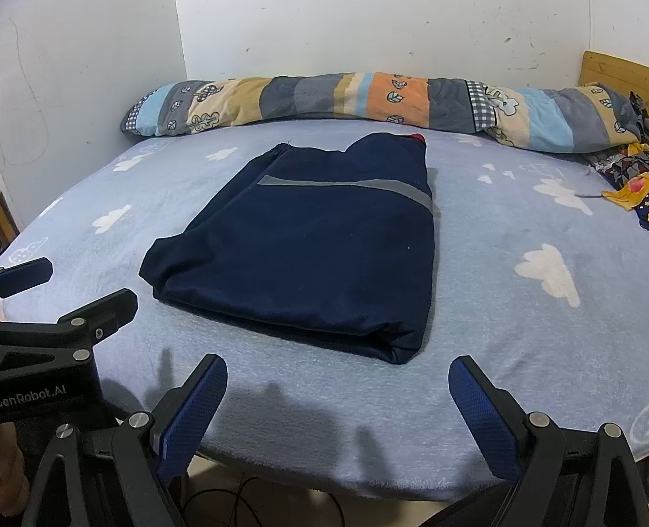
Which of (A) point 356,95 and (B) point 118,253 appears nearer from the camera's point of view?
(B) point 118,253

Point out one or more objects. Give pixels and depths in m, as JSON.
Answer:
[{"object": "floor", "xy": [292, 518], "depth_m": 0.350}]

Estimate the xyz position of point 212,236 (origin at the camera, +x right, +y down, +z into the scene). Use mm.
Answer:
(-111, -28, 283)

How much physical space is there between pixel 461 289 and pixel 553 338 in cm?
10.5

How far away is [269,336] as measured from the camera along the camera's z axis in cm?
25.0

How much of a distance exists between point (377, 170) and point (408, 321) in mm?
203

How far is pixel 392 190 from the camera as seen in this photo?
0.307 m

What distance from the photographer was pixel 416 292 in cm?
23.0

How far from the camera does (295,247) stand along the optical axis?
0.265m

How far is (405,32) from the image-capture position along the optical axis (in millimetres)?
905

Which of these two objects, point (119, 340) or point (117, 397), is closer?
point (117, 397)

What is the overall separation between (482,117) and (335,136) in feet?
1.201

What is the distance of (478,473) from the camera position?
0.501ft

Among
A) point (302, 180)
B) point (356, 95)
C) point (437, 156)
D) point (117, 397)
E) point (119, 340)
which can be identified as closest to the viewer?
point (117, 397)

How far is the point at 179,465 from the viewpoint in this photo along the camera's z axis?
0.062 m

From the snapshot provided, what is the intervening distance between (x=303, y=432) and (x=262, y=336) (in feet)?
0.301

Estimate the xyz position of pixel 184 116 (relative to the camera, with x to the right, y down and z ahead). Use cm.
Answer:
(-45.3, -47.6, 80.2)

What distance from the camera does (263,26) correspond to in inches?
38.38
